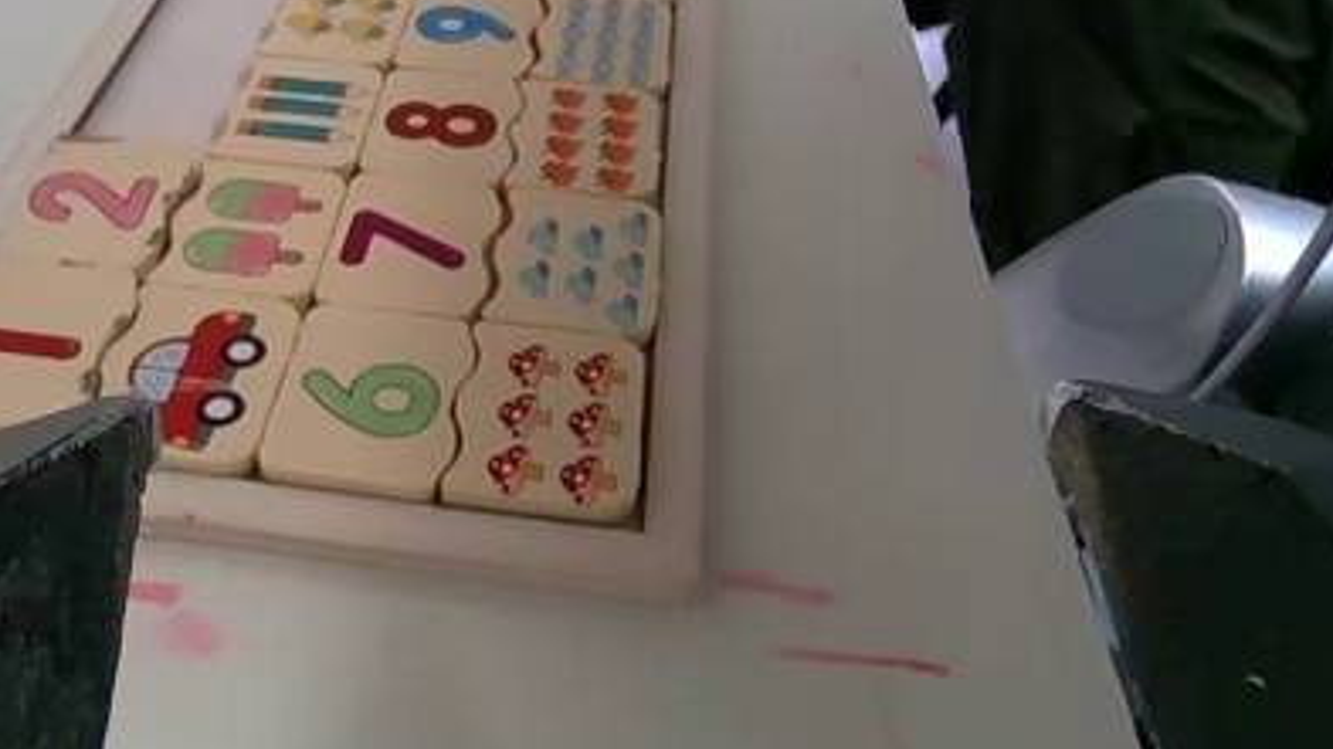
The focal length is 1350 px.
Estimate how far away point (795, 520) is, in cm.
19.7
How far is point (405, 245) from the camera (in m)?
0.234
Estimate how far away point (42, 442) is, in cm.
8.3
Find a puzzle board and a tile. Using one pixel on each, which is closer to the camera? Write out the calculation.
Puzzle board: pixel (364, 205), depth ≈ 24.1 cm
Tile: pixel (371, 384), depth ≈ 20.8 cm
Compare the depths: 20.8 < 24.1
Closer: tile
